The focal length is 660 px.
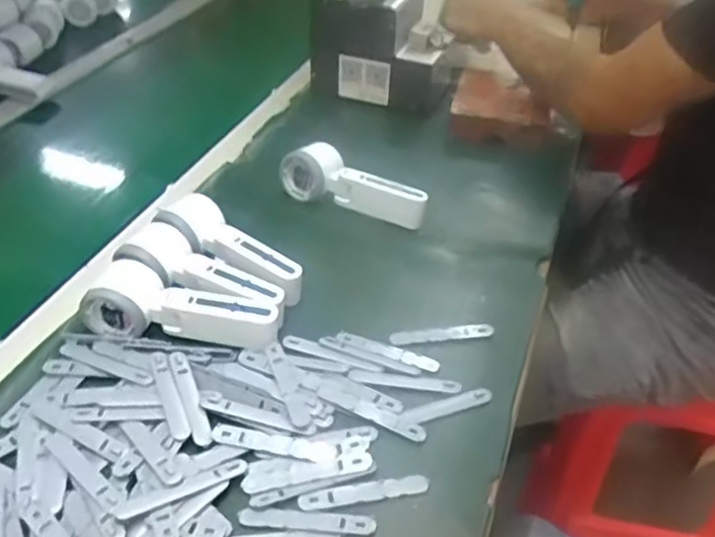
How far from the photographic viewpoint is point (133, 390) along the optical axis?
21.00 inches

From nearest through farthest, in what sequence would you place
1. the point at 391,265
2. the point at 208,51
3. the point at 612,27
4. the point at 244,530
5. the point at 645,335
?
1. the point at 244,530
2. the point at 391,265
3. the point at 645,335
4. the point at 612,27
5. the point at 208,51

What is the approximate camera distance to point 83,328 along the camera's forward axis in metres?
0.580

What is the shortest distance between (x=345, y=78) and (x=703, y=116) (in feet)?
1.496

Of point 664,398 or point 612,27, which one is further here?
point 612,27

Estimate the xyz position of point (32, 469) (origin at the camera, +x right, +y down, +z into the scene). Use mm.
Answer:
(-235, 145, 479)

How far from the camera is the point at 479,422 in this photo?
0.534 meters

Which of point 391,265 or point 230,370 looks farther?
point 391,265

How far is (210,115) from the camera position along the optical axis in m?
1.947

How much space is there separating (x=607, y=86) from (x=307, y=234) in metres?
0.377

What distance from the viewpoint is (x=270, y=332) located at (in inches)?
22.55

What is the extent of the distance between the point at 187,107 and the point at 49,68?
0.888 m

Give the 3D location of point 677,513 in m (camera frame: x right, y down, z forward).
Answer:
(0.639, 0.490, 1.326)

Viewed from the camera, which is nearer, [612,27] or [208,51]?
[612,27]

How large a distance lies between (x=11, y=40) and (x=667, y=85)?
35.94 inches

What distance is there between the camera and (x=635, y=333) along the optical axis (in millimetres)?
850

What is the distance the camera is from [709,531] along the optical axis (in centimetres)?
102.9

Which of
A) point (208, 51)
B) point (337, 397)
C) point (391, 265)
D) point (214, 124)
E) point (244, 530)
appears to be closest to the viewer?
point (244, 530)

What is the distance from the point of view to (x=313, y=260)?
0.703 m

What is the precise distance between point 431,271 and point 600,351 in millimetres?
298

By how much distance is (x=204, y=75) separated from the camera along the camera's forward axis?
1845 millimetres

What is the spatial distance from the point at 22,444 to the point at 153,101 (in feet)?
5.227

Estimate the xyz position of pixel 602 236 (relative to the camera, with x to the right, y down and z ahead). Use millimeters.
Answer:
(362, -47, 981)
